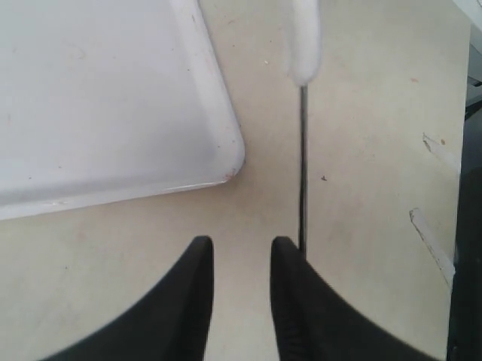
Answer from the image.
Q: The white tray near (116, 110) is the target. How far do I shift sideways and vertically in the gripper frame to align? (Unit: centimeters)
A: 8.0 left and 2.1 up
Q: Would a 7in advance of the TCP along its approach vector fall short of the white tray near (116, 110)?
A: No.
